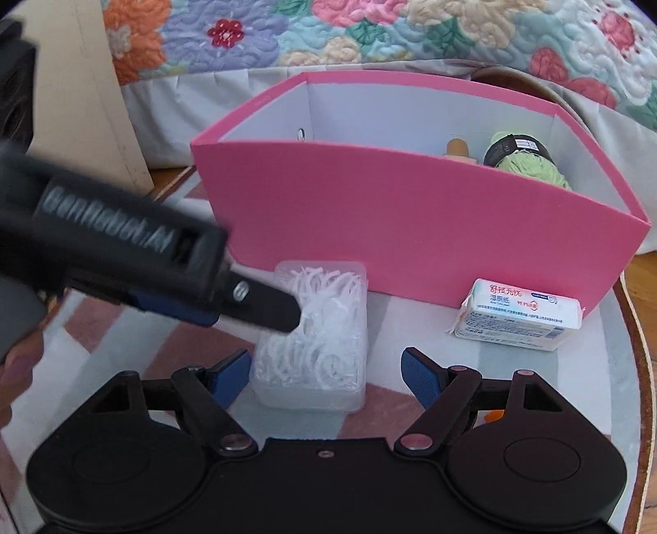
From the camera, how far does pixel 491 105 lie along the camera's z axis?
0.785 feet

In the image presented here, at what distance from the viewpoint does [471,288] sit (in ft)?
0.555

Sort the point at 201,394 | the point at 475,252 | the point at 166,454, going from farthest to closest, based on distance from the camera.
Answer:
1. the point at 475,252
2. the point at 201,394
3. the point at 166,454

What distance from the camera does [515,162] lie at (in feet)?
0.656

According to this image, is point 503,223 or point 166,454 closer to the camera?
point 166,454

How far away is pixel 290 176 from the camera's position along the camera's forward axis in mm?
160

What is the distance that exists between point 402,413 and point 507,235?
11.2cm

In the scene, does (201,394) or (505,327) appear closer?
(201,394)

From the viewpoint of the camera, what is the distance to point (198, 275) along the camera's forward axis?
0.071m

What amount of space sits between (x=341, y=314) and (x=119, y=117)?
36.0 centimetres

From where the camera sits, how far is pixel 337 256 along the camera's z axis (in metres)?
0.199

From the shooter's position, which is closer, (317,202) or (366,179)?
(366,179)

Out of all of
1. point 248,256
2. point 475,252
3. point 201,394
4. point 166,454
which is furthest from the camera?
point 248,256

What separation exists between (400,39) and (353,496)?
15.69 inches

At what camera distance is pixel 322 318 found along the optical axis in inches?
6.76

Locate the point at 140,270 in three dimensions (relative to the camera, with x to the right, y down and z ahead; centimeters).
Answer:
(-4.3, -0.3, 6.2)

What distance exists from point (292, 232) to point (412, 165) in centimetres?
9.1

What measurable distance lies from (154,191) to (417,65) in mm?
378

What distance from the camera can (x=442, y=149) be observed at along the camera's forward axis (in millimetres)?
300

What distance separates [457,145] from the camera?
26.0cm

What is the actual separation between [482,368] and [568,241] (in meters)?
0.093

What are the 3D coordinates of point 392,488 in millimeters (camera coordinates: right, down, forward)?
(12, 36, 45)

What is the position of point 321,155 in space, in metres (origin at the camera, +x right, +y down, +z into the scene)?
(-0.002, -0.065, 0.144)
